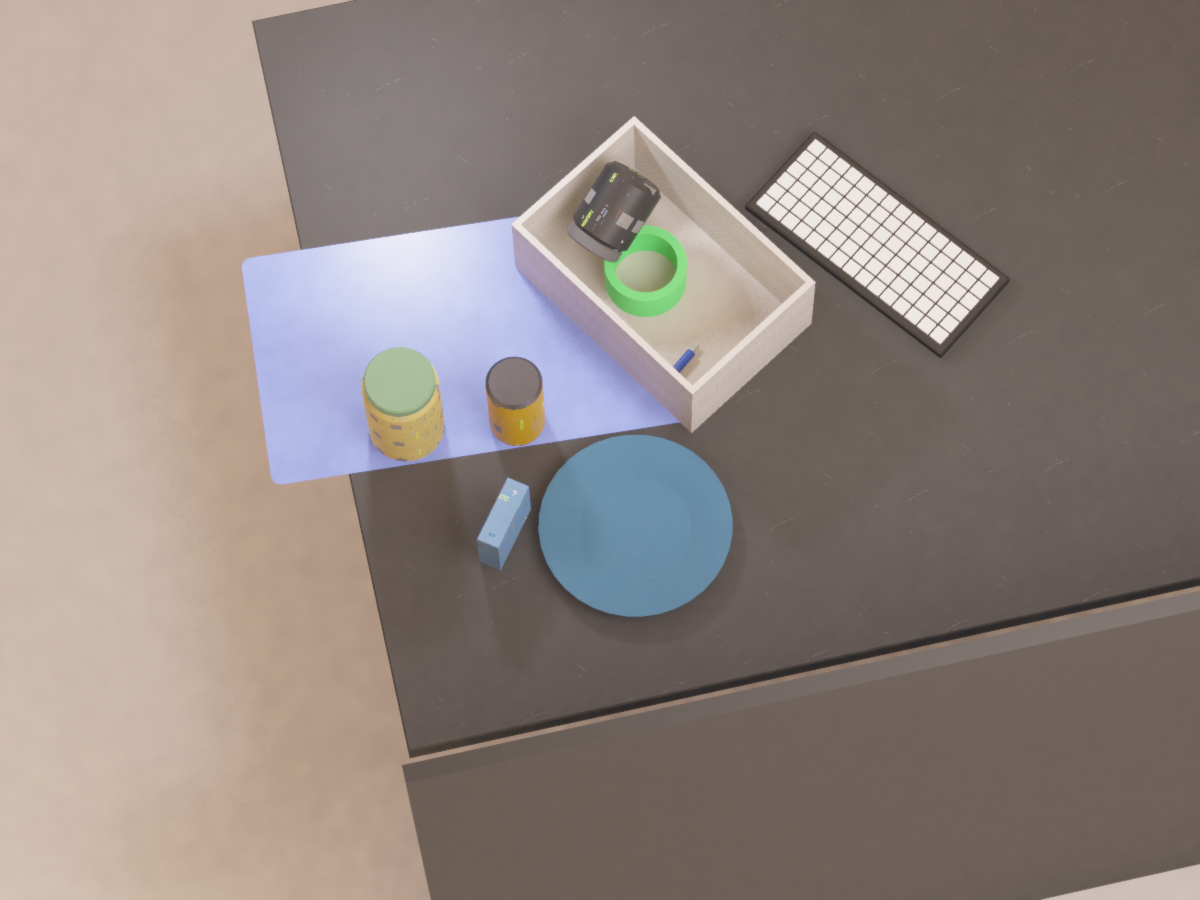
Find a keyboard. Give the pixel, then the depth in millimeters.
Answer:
(877, 244), 4503 millimeters

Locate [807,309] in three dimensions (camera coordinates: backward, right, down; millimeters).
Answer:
(-4430, 243, -165)

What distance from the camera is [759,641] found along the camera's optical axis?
434.1 centimetres

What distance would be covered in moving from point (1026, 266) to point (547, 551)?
676 mm

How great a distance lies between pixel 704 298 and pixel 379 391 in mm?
439

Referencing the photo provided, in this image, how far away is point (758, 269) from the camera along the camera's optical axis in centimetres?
447.1

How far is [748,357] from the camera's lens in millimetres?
4389

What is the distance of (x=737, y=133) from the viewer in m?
4.58

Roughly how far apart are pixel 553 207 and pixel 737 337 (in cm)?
26.7

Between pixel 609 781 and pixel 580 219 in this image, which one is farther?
pixel 580 219

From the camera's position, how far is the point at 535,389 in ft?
14.20

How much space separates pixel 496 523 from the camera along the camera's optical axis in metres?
4.32

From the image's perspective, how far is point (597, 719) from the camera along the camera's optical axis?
5164 mm

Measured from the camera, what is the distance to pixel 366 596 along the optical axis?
5.23 m

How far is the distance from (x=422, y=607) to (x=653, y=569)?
0.887ft

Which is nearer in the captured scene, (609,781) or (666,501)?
(609,781)

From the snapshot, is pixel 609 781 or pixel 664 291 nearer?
pixel 609 781

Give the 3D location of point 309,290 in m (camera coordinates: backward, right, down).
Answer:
(-4.510, -0.347, -0.190)
